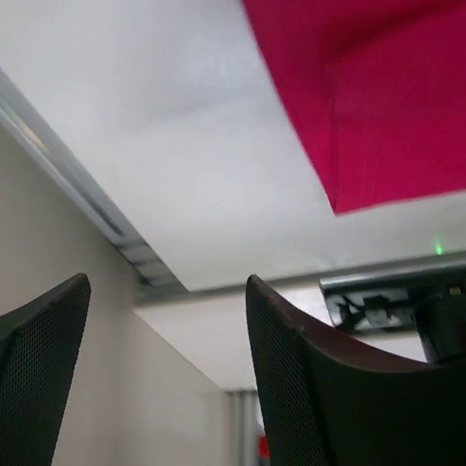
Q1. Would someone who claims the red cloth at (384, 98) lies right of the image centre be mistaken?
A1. no

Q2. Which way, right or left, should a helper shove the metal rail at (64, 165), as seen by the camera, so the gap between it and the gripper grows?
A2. left

